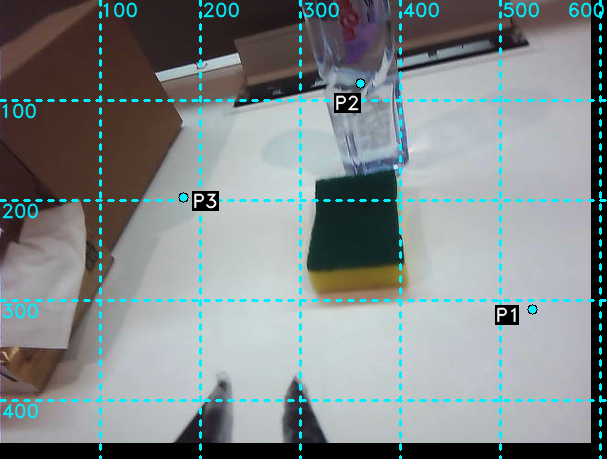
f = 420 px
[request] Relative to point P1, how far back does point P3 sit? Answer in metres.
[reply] 0.198 meters
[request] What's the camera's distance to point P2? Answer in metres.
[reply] 0.321 meters
